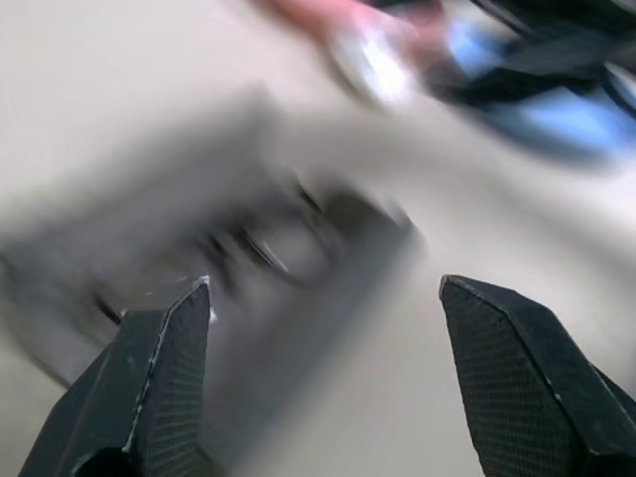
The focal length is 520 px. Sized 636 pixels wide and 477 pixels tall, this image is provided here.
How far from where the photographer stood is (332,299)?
0.232m

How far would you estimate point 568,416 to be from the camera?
63 millimetres

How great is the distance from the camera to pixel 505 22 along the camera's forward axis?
8.45 inches

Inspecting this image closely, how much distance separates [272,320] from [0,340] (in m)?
0.104

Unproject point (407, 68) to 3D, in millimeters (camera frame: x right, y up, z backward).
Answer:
(76, 146, -455)

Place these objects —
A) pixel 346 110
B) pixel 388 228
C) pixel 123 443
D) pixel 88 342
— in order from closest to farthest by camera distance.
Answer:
pixel 123 443, pixel 88 342, pixel 388 228, pixel 346 110

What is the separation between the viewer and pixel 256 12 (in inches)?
17.79

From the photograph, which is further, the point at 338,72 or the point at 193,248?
the point at 338,72

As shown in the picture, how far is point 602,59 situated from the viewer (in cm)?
19.1

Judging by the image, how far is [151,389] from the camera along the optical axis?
0.064 meters

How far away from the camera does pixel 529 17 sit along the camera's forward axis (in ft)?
0.687

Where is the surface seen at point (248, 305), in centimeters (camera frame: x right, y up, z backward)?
(-3.0, -2.9, -22.1)

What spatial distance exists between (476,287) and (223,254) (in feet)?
0.518

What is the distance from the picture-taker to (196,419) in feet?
0.267

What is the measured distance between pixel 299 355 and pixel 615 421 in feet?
0.482

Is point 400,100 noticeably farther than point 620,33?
Yes

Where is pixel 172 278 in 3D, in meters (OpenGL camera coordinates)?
(-0.062, -0.017, -0.218)

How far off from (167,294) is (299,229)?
0.181 metres

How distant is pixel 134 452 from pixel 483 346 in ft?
0.187

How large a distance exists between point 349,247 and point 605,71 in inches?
5.04

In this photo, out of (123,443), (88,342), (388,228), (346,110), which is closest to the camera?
(123,443)

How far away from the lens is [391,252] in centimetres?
26.8
